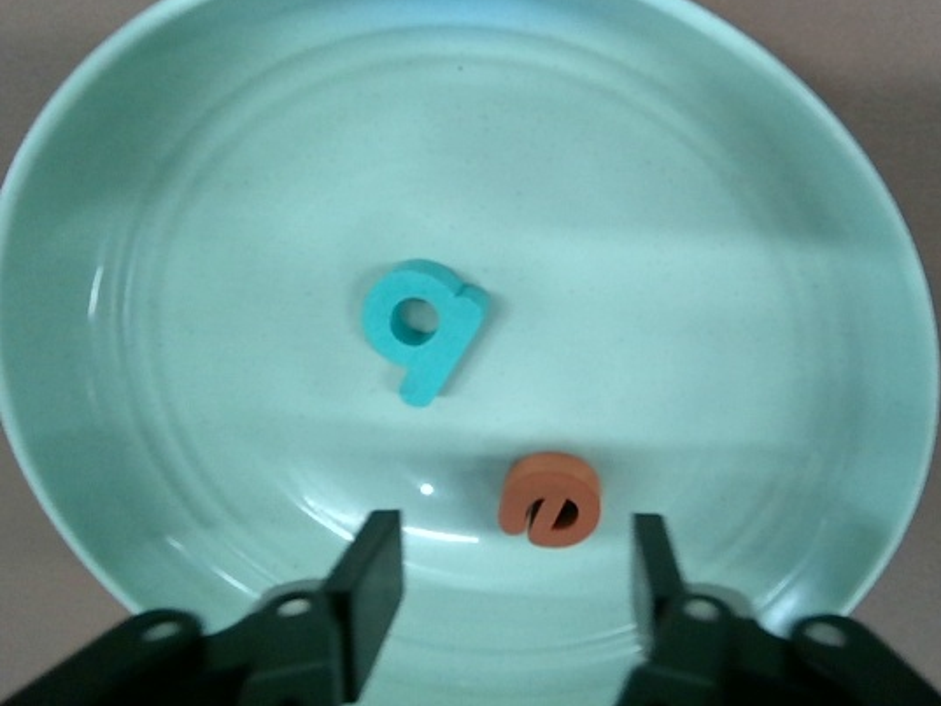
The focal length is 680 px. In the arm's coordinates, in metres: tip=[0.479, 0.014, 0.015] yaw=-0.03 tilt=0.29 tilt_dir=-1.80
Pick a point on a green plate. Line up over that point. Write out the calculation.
Green plate: pixel (701, 195)
Where the gripper would land: (523, 526)
Offset right in the image ≈ 0.039 m
Offset up in the image ≈ 0.084 m
Image right, in the arm's axes = (cos(yaw), sin(yaw)) = (cos(-0.03), sin(-0.03)) = (1.000, -0.030)
Image up, in the arm's axes = (-sin(yaw), cos(yaw)) = (0.030, 1.000)
Move = offset right · image right + offset up · image up = 0.039 · (1.000, -0.030) + 0.084 · (0.030, 1.000) = (0.042, 0.083) m
New position = tip + move = (0.479, 0.014) + (0.042, 0.083) = (0.521, 0.097) m
Distance to move = √(0.042² + 0.083²) = 0.093 m
Lined up already (within 0.02 m)? 0.093 ≥ 0.02, so no
